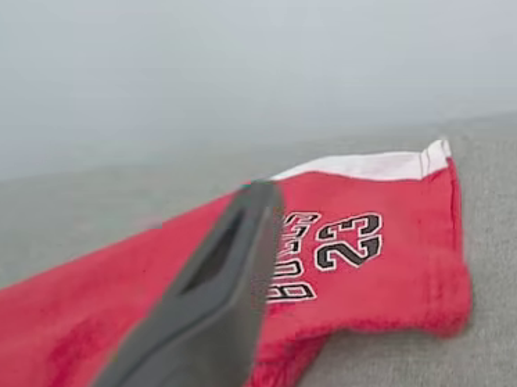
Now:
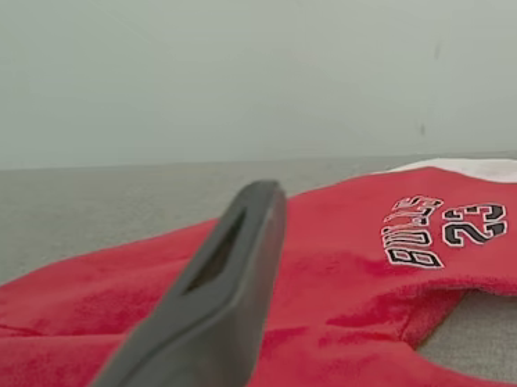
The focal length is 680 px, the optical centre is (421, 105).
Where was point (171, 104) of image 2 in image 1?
[61, 95]
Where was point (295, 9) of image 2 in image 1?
out of view
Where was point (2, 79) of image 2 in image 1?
out of view
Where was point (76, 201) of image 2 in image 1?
out of view
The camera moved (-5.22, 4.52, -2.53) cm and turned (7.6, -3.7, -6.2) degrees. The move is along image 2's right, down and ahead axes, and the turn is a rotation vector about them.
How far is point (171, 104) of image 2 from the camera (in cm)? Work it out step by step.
In image 1: (61, 95)
Lens distortion: small
Without the rotation = (61, 95) rotated by (-7.6, 3.7, 6.2) degrees = (113, 149)
Parallax in x = 113 - 171 = -58 px
Pixels from centre = 113 - 421 = -308 px
Depth = (focal length × move right - pixels from centre × move ahead) / parallax = (680 × (-5.22) - (-308) × (-2.53)) / (-58) = (-3549.6 - 779.24) / (-58) = -4328.84 / (-58) = 74.6 cm
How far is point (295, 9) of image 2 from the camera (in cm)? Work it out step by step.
In image 1: out of view, so can't triangulate
Depth ≈ 67.0 cm
